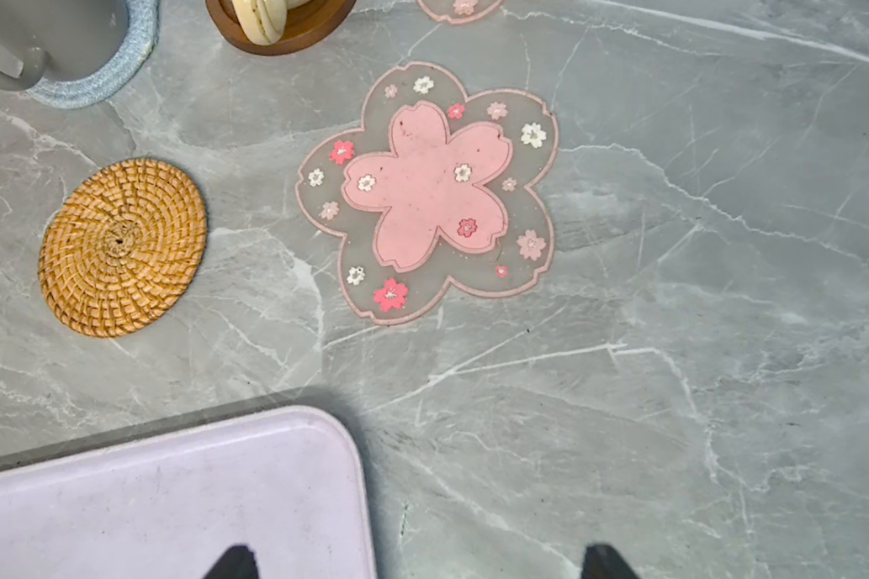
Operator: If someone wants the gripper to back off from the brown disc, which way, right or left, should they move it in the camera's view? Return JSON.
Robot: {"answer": "right"}
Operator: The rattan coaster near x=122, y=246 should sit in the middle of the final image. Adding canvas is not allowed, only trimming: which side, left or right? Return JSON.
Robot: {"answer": "right"}
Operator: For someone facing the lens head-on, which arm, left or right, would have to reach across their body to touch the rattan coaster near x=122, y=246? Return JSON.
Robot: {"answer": "left"}
